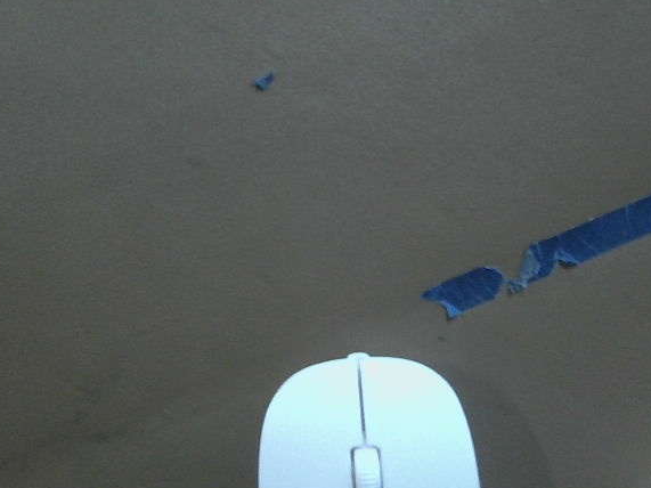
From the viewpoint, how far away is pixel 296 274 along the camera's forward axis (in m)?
0.148

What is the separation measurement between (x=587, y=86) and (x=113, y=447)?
167 mm

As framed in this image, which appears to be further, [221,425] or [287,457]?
[221,425]

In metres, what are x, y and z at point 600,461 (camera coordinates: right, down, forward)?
(0.079, 0.062, 0.151)

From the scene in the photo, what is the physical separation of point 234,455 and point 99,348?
0.050 meters

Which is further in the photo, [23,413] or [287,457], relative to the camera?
[23,413]

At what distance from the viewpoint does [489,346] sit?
0.148 meters

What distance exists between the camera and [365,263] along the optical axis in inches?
5.77

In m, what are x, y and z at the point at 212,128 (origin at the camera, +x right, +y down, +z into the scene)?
(-0.031, -0.031, 0.144)

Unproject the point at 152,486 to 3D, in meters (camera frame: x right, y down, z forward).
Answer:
(-0.051, 0.072, 0.158)

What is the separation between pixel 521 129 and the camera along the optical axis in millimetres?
140

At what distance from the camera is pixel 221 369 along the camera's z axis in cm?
15.2

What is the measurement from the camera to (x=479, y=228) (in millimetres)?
144

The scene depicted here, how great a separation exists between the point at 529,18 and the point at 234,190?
0.294 ft

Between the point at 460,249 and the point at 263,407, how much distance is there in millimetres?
72

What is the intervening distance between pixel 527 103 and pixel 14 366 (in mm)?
162

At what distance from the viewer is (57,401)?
0.156m

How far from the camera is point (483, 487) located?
0.153 meters

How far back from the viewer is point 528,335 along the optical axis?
147 mm

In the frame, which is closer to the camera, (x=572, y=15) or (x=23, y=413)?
(x=572, y=15)

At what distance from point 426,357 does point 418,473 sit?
0.032 meters
